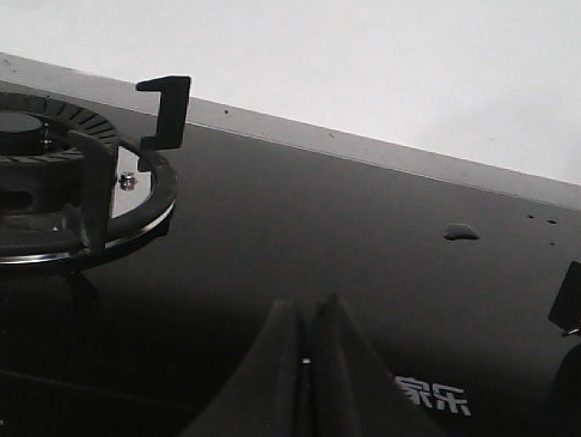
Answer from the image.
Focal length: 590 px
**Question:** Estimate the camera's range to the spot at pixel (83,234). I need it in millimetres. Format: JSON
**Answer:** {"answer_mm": 267}

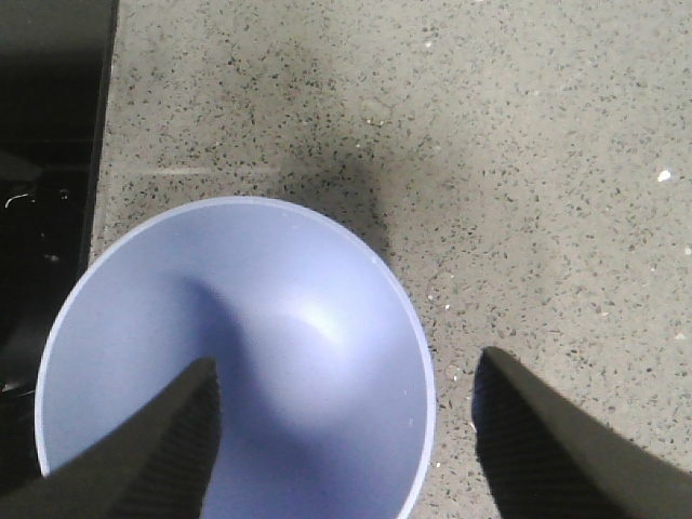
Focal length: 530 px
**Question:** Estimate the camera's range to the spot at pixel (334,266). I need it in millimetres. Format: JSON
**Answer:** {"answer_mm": 228}

